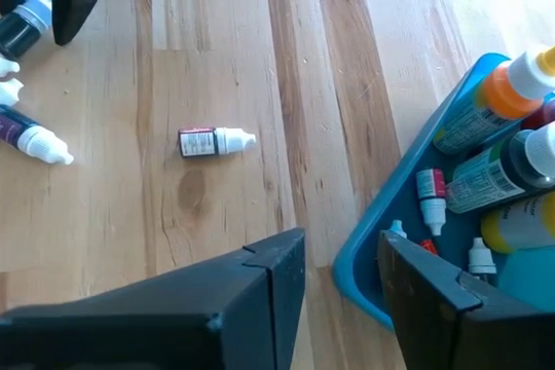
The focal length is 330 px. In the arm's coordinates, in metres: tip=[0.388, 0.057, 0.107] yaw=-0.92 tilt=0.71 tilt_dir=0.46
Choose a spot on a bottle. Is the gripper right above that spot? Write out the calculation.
Bottle: at (506, 98)
Going straight down, the gripper lands at: (302, 271)
Gap right in the image ~ 0.109 m
Gap up in the image ~ 0.093 m
Image right, in the arm's axes = (cos(yaw), sin(yaw)) = (cos(-0.92), sin(-0.92)) = (0.606, -0.796)
Image up, in the arm's axes = (-sin(yaw), cos(yaw)) = (0.796, 0.606)
Move = gap right * image right + gap up * image up = 0.109 * (0.606, -0.796) + 0.093 * (0.796, 0.606) = (0.140, -0.030) m
New position = tip + move = (0.388, 0.057) + (0.140, -0.030) = (0.528, 0.027) m
Length of the move = sqrt(0.140**2 + (-0.030)**2) = 0.143 m
Lined up (within 0.02 m)? 0.143 >= 0.02, so no
